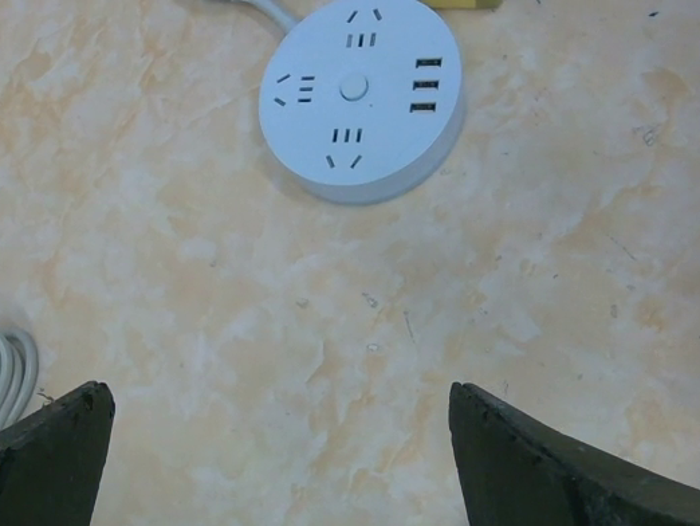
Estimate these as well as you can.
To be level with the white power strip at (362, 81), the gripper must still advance 20.6 cm.
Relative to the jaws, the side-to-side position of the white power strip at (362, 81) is 4.3 cm right.
